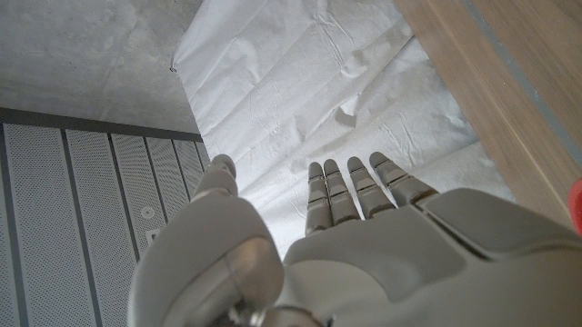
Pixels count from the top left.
Is the point at (453, 17) out past 20 cm from the camera? Reply YES or NO.

YES

Is the point at (265, 90) out past 200 cm from the camera? Reply YES or NO.

NO

Is the point at (262, 193) out past 40 cm from the camera? Reply YES or NO.

YES

